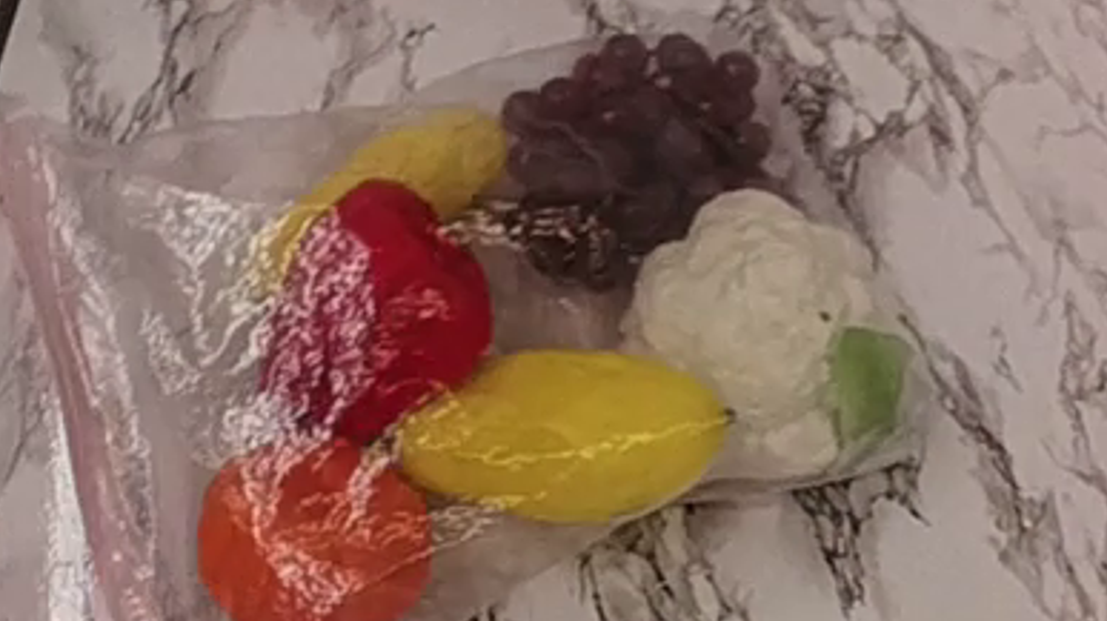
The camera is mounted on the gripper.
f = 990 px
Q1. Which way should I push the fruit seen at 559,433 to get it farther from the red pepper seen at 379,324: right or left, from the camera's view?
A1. Right

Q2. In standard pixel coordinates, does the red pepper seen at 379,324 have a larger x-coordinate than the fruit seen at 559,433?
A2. No

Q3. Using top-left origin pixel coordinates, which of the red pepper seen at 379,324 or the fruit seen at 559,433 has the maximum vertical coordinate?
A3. The fruit

